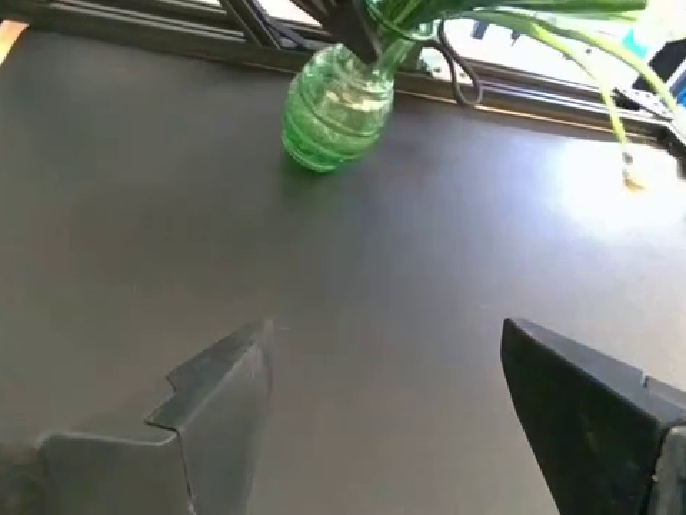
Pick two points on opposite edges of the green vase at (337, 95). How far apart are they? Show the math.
Physical size ≈ 7.0 cm
Edge pixels: (294, 79), (387, 114)
Size in the image = √((387 - 294)² + (114 - 79)²) = 99 px
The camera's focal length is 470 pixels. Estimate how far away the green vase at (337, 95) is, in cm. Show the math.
Depth = focal length × physical size / size in the image = 470 × 7.0 / 99 = 33.2 cm
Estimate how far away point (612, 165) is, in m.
0.513
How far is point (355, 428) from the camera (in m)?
0.239
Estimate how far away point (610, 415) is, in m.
0.069
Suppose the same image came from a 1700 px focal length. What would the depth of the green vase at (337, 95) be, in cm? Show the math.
Depth = focal length × physical size / size in the image = 1700 × 7.0 / 99 = 120.2 cm
